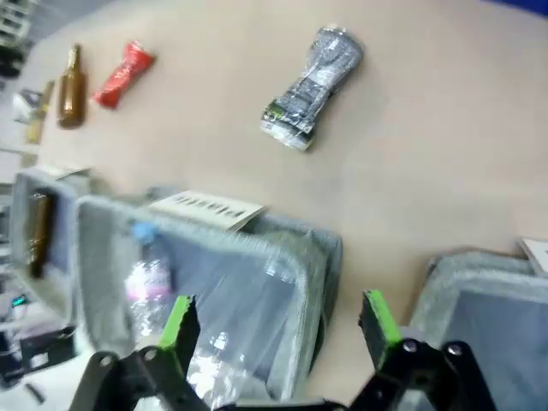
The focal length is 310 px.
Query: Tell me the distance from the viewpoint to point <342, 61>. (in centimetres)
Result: 27.0
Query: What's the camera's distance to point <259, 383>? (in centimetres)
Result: 33.1
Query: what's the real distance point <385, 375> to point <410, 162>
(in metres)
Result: 0.247
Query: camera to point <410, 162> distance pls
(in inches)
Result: 11.2
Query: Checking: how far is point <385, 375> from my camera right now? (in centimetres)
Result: 8.3
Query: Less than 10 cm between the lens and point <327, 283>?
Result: no
